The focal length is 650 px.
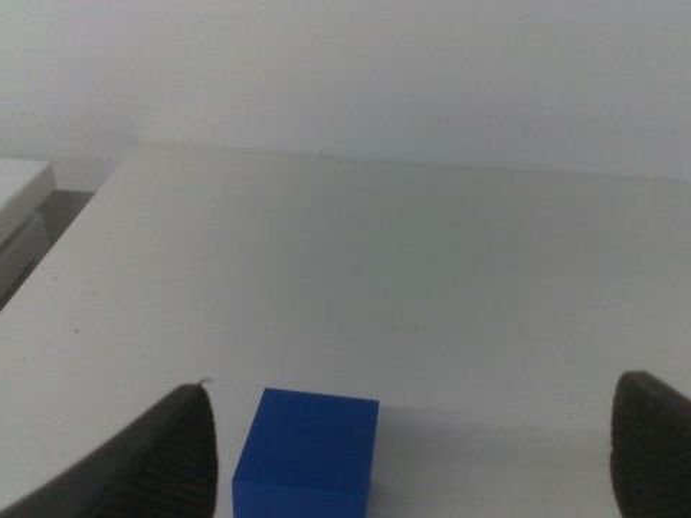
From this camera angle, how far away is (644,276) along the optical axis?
1.527 ft

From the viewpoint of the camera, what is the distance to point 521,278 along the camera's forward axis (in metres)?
0.459

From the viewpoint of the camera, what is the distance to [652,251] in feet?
1.629

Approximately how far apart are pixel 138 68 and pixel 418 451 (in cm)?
44.0

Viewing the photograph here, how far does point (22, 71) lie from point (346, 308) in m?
0.397

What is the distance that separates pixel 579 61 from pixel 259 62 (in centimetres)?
28.0

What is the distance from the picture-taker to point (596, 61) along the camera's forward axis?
0.555m

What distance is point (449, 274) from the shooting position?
46.0cm

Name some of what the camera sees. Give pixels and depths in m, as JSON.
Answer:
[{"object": "cube", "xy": [307, 452], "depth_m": 0.259}]

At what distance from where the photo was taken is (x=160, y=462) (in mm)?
96

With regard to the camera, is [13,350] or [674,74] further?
[674,74]

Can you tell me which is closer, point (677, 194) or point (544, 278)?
point (544, 278)

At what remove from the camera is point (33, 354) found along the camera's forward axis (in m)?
0.381

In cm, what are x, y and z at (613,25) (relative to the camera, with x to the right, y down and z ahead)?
(22.7, -19.8, 53.8)

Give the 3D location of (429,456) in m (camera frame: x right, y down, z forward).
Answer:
(0.042, 0.099, 0.323)

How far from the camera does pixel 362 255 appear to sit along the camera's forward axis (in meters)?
0.479

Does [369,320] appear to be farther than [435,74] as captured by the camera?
No

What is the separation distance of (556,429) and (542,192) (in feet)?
0.962
